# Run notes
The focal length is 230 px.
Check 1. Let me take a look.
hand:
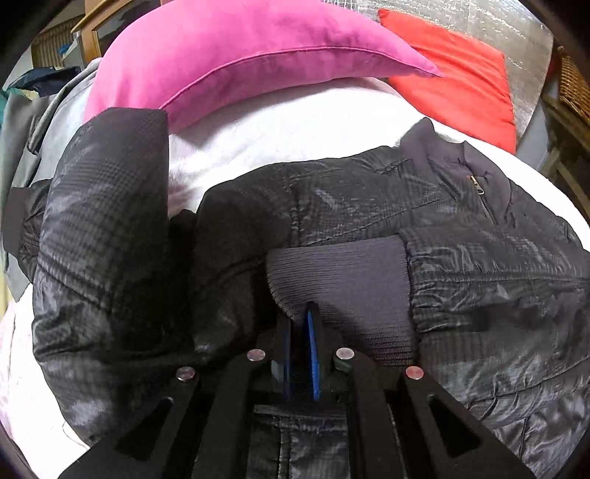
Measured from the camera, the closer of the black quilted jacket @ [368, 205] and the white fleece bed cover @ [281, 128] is the black quilted jacket.
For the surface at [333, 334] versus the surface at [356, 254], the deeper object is the surface at [356, 254].
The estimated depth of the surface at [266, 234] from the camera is 14 cm.
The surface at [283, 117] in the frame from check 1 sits 21 cm from the camera.
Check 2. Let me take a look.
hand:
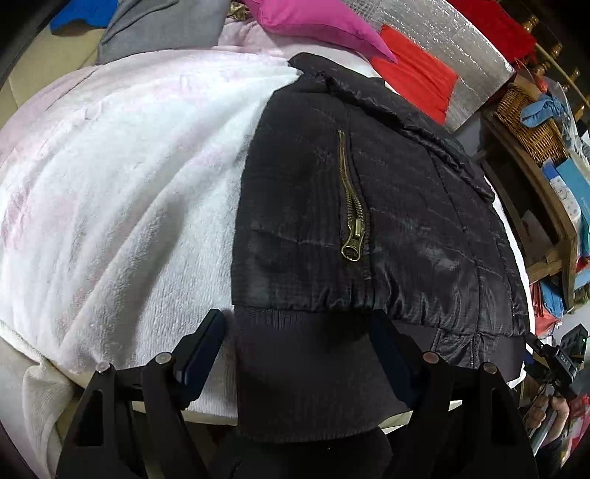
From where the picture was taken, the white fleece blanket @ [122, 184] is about 12 cm away.
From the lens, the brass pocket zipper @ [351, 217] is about 14 cm away.
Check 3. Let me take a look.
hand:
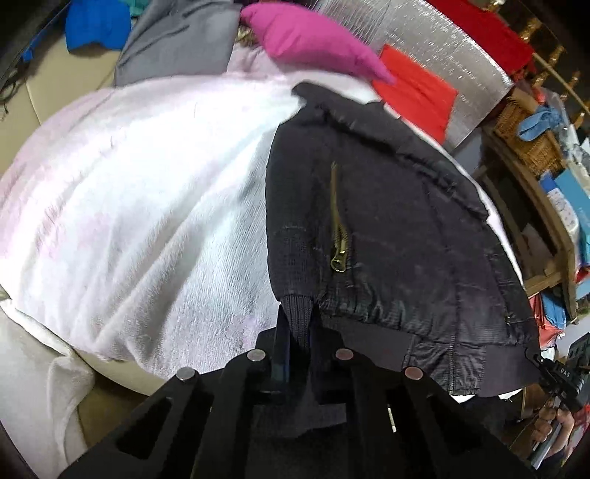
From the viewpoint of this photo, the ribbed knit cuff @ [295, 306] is 11 cm away.
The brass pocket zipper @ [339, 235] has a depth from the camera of 17 cm.
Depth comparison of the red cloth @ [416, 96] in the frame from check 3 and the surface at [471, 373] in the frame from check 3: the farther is the red cloth @ [416, 96] in the frame from check 3.
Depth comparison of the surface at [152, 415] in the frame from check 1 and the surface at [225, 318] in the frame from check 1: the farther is the surface at [225, 318] in the frame from check 1.
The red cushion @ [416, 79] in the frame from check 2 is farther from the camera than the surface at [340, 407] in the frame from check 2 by 48 cm.
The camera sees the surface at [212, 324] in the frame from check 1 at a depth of 10 cm.
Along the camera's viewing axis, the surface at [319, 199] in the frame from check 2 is 14 cm out.
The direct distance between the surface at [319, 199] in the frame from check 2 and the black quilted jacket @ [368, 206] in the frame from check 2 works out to 4 cm.
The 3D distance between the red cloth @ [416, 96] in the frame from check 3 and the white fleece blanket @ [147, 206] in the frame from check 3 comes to 97 cm.
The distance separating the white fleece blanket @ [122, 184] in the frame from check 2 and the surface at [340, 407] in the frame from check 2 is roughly 19 cm.
